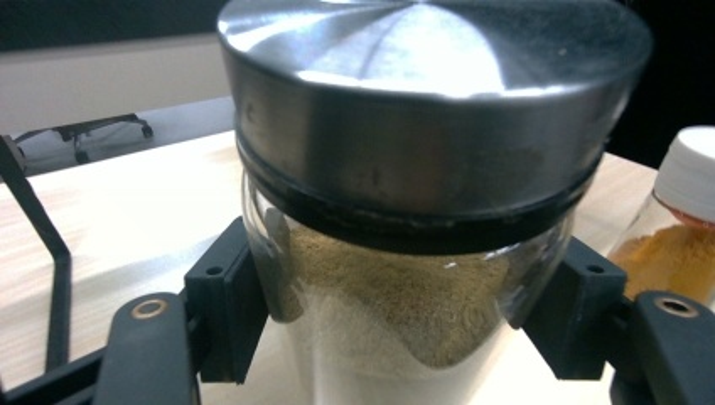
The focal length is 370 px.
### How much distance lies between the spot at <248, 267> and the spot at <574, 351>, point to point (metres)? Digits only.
0.069

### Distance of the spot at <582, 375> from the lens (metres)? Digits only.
0.076

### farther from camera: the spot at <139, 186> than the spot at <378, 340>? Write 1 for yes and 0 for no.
1

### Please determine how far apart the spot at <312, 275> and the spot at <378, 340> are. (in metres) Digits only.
0.016

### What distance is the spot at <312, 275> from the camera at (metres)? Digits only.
0.062

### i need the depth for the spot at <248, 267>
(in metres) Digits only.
0.077

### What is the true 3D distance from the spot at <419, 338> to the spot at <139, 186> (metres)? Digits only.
0.487

